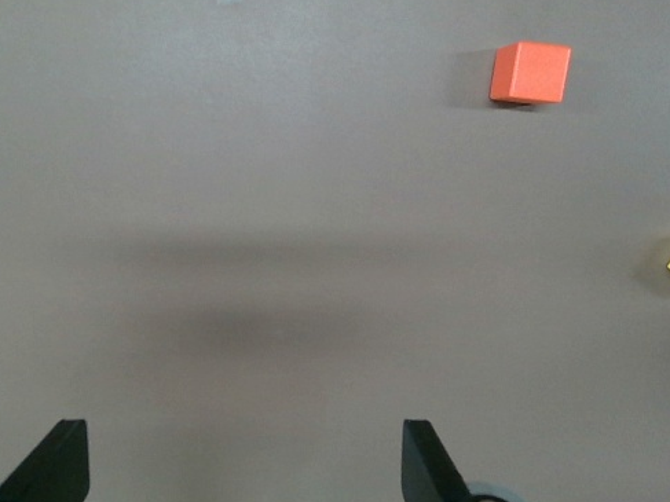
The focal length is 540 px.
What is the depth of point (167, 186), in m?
0.532
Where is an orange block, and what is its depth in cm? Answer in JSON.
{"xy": [531, 69], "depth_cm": 47.6}
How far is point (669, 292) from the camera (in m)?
0.566
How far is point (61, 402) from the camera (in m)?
0.578
